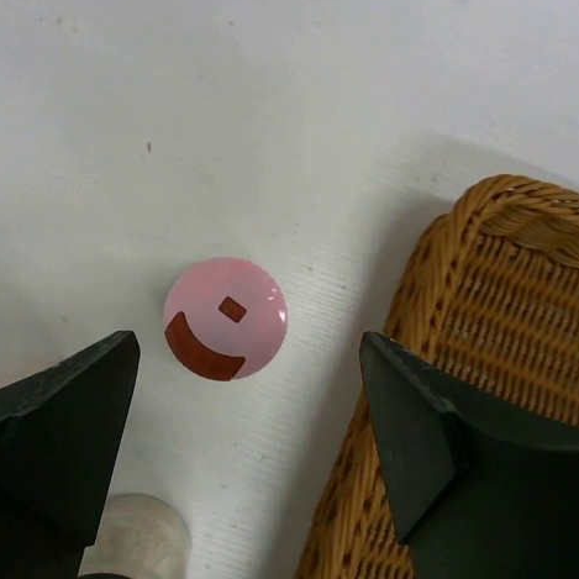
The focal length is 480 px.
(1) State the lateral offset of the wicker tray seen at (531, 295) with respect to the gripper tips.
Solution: Right: 6.8 inches
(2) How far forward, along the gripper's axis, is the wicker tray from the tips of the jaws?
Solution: About 4.1 inches
